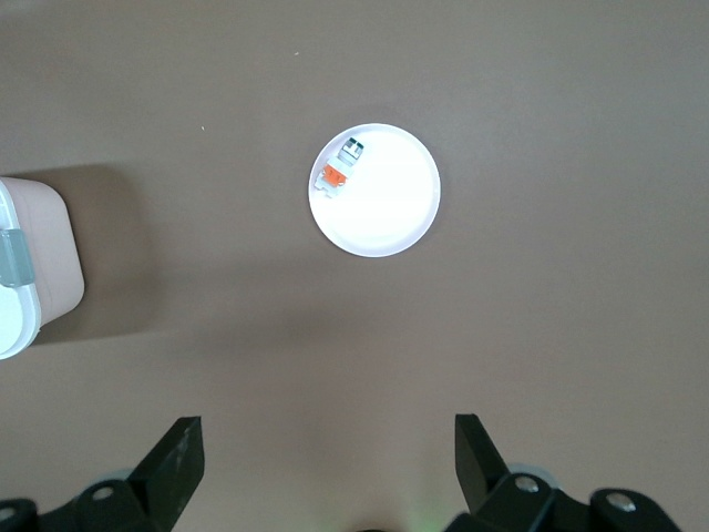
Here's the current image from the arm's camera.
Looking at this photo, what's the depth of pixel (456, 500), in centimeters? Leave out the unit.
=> 69.9
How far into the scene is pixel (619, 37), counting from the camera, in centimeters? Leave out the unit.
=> 57.3
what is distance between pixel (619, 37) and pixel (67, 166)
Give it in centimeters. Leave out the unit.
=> 79.4
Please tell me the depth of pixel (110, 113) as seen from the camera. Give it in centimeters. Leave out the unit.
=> 60.3
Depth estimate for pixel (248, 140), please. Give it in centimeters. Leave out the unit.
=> 60.6
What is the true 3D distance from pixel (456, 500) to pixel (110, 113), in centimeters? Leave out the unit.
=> 79.7
